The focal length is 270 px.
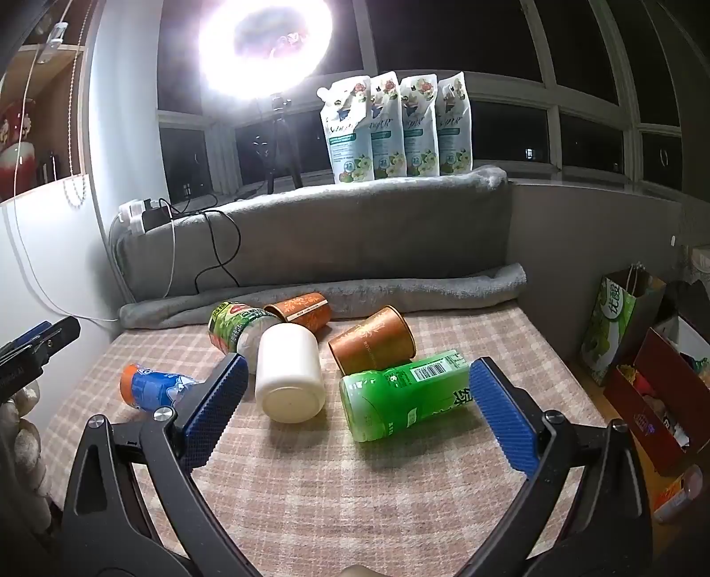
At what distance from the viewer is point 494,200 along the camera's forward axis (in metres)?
0.381

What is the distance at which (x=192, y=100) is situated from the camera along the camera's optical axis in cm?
81.5

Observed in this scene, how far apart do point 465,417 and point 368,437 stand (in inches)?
3.91

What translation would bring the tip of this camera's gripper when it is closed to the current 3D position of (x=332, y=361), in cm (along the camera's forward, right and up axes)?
(20.7, -3.2, -6.7)

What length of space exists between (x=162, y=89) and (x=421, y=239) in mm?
1016

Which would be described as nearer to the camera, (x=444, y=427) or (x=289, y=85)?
(x=444, y=427)

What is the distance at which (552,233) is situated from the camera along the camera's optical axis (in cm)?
39.8

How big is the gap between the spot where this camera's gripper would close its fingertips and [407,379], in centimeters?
11.1

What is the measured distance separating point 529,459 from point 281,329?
0.271m

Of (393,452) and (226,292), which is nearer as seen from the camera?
(393,452)

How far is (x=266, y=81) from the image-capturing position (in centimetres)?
39.8

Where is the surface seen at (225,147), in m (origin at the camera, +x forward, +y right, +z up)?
(1.014, -0.585, 0.590)

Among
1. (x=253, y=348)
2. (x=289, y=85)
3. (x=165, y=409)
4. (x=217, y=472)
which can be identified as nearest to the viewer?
(x=165, y=409)

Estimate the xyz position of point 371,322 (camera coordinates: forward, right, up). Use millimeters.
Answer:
(302, 16, -47)

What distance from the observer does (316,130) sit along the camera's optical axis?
1.043m

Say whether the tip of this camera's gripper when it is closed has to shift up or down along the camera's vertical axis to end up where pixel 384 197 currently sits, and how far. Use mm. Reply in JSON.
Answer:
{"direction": "up", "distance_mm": 160}

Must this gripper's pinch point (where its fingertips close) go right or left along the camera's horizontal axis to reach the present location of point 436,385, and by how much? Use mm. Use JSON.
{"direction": "right", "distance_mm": 67}

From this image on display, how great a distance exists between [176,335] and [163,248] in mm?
175

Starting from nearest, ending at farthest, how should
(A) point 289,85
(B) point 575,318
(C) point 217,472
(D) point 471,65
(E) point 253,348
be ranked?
(C) point 217,472 < (E) point 253,348 < (A) point 289,85 < (B) point 575,318 < (D) point 471,65

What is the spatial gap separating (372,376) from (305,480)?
11.4cm

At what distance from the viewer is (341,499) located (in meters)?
0.168

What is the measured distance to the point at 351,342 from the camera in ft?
0.940

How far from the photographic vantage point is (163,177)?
2.164 ft

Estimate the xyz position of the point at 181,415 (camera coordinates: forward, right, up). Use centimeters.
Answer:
(6.5, -5.5, -4.2)

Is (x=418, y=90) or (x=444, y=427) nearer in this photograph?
(x=444, y=427)

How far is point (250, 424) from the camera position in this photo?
0.823 feet

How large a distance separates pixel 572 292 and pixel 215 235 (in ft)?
2.313
